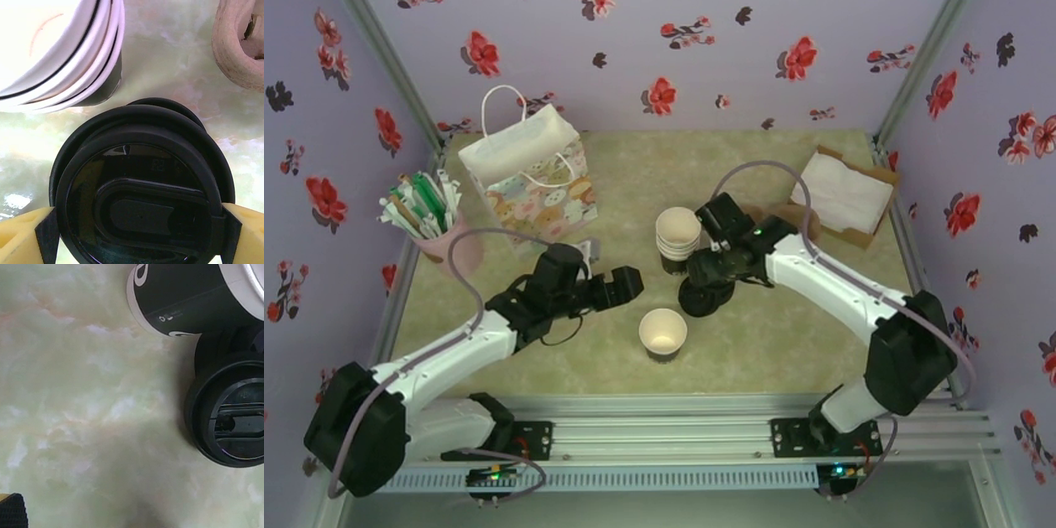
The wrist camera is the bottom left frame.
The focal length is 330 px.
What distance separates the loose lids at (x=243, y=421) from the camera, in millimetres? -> Approximately 225 mm.
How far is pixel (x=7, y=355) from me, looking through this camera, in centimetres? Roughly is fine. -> Pixel (x=7, y=355) sits about 19 cm away.
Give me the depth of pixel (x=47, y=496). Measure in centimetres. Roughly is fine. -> It's 20 cm away.
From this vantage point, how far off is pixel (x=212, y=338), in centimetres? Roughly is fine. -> Looks like 26 cm.
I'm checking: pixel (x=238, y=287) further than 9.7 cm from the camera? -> Yep
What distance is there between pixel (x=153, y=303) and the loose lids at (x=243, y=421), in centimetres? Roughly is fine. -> The distance is about 10 cm.
